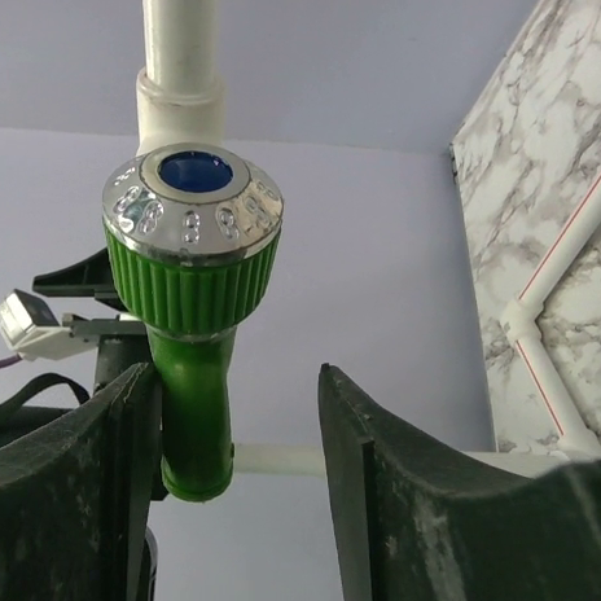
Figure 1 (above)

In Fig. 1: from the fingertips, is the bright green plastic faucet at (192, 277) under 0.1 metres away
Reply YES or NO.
YES

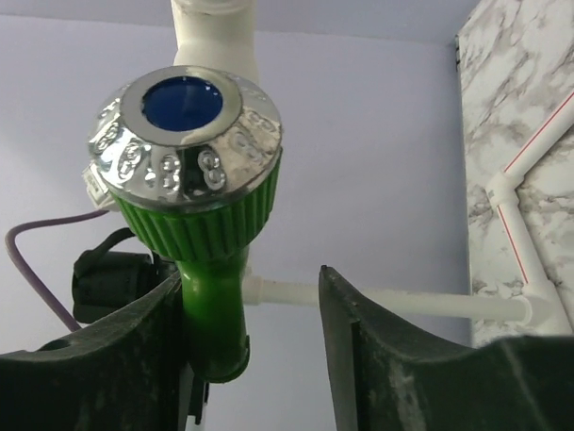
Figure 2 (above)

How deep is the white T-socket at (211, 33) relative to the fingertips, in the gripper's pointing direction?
~0.065 metres

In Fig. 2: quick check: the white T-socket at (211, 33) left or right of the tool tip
left

